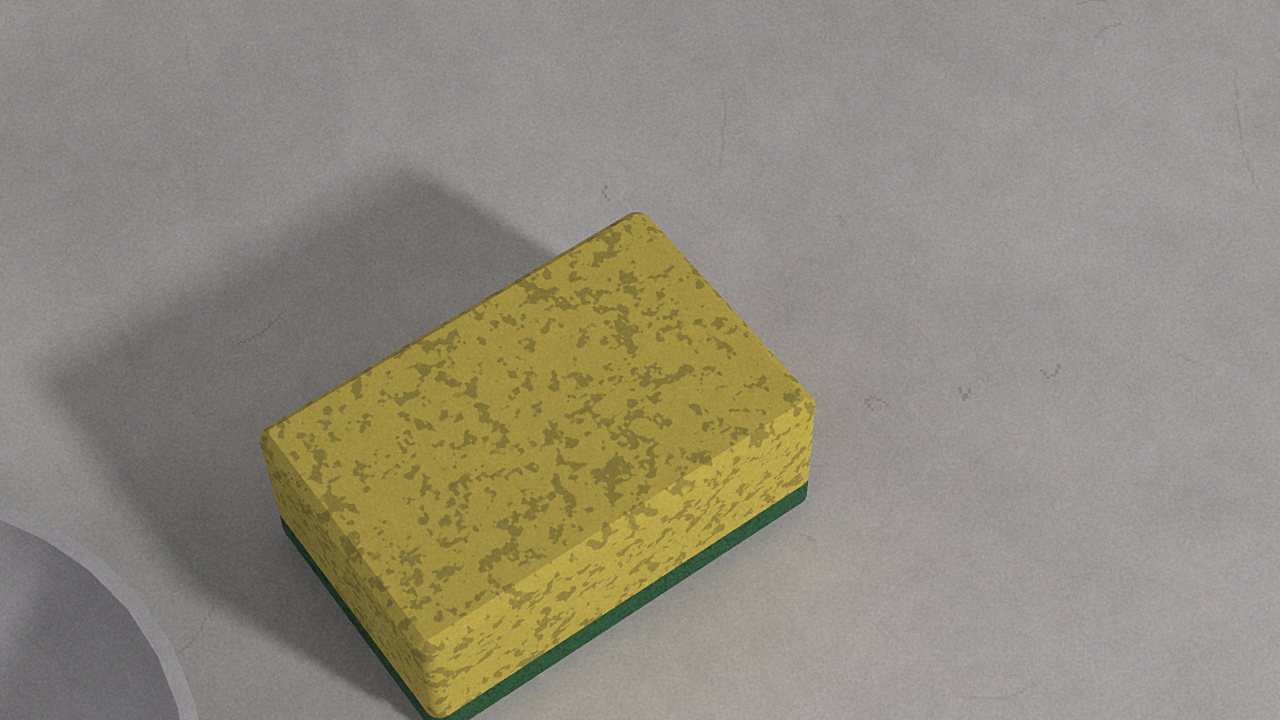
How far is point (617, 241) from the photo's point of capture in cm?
47.1

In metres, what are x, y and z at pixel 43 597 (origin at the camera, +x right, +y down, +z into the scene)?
(-0.108, 0.043, 0.446)

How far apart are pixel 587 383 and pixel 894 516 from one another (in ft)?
0.227

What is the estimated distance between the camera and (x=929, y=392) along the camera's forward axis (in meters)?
0.493

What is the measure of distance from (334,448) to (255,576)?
1.61 inches

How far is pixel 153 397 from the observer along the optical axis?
495mm

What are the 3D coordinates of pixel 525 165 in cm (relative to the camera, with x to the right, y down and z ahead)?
(-2.5, -4.2, 52.6)

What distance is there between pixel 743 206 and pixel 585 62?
5.2cm

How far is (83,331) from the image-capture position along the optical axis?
504 mm

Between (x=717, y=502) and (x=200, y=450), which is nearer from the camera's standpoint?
(x=717, y=502)

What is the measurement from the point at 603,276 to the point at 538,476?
45 mm

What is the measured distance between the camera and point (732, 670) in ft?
1.510

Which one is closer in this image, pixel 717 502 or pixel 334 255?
pixel 717 502

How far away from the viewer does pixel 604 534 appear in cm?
43.7

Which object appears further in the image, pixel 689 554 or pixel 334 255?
pixel 334 255

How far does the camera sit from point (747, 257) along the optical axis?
20.16 inches

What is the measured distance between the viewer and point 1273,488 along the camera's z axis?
18.91 inches
